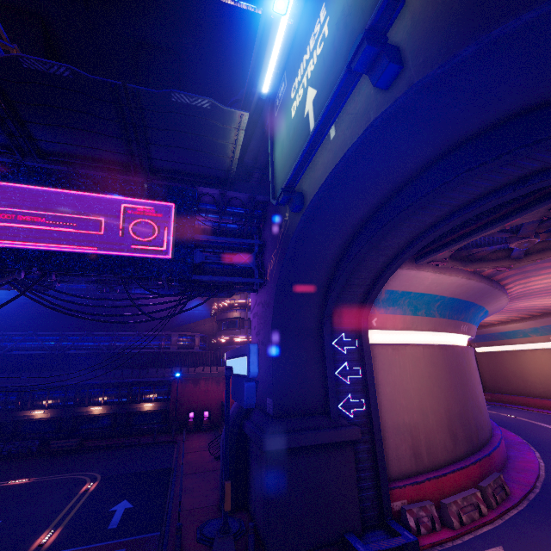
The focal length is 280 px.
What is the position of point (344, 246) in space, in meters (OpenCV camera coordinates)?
(2.96, -1.23, 11.78)

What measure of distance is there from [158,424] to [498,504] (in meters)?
29.7

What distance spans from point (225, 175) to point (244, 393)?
10.2 metres

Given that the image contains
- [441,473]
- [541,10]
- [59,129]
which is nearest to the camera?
[541,10]

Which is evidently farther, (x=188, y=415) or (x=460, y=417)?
(x=188, y=415)

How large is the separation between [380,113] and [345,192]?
3.13 meters

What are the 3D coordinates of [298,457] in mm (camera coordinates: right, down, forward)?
(932, 7441, 11258)

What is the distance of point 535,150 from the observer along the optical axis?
5.56m

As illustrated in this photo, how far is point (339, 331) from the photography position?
13953 mm

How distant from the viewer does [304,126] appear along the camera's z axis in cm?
852

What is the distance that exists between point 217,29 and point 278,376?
73.3 metres

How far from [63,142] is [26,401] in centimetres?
2933

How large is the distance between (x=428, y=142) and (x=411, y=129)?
0.77 metres

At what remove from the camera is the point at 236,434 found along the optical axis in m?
14.2

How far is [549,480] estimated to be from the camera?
15898mm

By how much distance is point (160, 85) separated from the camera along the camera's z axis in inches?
2383

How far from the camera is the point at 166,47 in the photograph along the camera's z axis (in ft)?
191

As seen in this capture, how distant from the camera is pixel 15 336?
2883 centimetres

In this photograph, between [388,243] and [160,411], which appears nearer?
[388,243]

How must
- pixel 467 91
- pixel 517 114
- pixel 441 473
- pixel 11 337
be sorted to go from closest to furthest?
pixel 467 91 → pixel 517 114 → pixel 441 473 → pixel 11 337

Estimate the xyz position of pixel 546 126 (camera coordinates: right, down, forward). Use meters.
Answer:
(5.11, -2.82, 5.20)

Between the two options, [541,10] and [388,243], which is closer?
[541,10]

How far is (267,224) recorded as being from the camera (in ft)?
49.0
